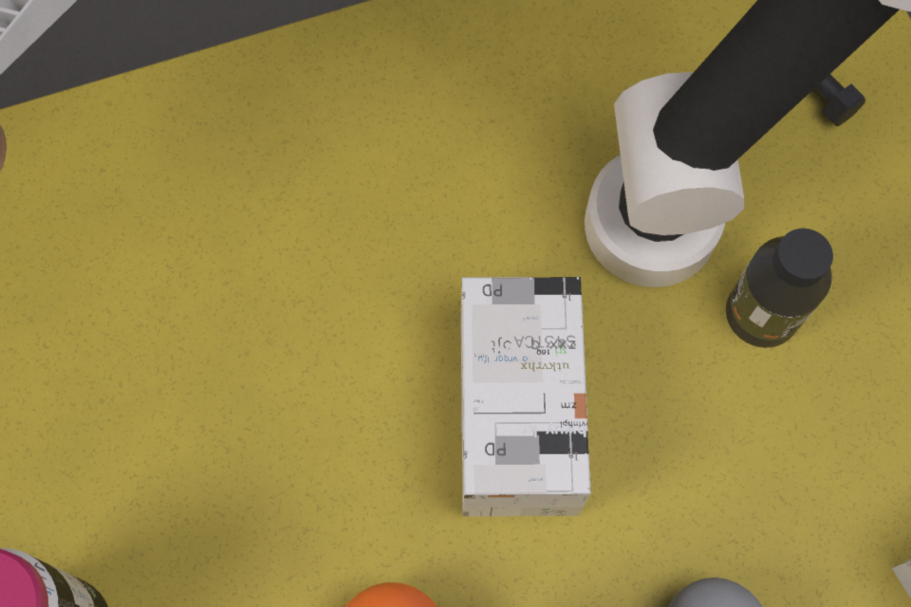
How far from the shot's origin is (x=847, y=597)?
71.2 centimetres

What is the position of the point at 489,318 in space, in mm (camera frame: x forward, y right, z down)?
(696, 19, 8)

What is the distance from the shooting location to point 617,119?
0.698 metres

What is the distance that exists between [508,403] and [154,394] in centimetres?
22.2

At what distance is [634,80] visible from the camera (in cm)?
82.5

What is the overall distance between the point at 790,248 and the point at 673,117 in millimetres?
102

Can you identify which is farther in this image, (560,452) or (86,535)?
(86,535)

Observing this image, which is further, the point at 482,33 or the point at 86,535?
the point at 482,33

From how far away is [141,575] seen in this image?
71.3 cm

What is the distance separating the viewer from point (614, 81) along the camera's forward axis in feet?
2.705

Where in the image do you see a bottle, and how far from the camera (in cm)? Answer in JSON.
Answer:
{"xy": [780, 287], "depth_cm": 69.1}

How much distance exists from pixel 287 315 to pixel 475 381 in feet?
0.482

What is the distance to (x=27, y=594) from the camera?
58.2cm

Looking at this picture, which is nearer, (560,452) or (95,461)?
(560,452)

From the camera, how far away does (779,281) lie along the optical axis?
68.9cm

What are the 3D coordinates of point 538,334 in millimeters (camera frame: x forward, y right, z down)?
(693, 46, 17)

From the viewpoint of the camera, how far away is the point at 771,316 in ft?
2.338

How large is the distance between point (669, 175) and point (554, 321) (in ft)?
0.342
